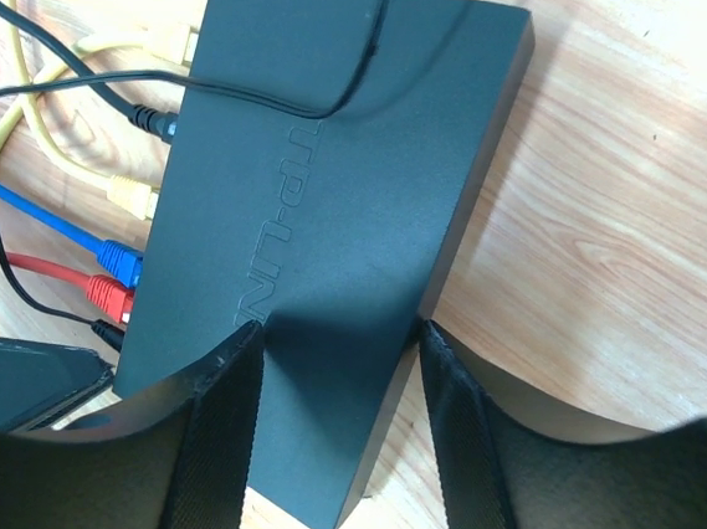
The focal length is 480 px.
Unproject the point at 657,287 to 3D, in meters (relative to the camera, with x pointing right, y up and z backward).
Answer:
(0.081, -0.006, -0.128)

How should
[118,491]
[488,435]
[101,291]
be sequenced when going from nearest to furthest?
[118,491], [488,435], [101,291]

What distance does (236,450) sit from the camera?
0.362ft

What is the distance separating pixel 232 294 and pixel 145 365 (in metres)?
0.048

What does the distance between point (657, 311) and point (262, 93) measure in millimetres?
126

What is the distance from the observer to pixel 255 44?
5.65 inches

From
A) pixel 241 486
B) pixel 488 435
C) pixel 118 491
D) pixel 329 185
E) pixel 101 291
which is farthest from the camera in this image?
pixel 101 291

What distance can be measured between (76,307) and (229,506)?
0.157m

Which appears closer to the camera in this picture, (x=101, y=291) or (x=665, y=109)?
(x=665, y=109)

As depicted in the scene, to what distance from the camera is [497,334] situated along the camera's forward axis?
0.476ft

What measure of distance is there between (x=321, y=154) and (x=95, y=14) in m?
0.147

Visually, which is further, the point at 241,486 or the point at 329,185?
the point at 329,185

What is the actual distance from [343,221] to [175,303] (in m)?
0.068

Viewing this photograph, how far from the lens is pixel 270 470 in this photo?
15.1 cm

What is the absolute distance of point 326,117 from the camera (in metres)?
0.136

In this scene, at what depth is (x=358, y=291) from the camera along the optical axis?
0.442 feet

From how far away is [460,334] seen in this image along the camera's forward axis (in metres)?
0.150

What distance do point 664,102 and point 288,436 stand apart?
140 mm

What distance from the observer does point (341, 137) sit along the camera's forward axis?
0.134 meters

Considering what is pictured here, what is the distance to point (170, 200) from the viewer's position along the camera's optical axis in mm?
161

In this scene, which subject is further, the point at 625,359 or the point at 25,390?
the point at 25,390

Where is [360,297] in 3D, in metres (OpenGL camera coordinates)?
(0.002, -0.009, -0.135)

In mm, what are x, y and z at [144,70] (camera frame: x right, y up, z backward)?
(-80, 75, -182)
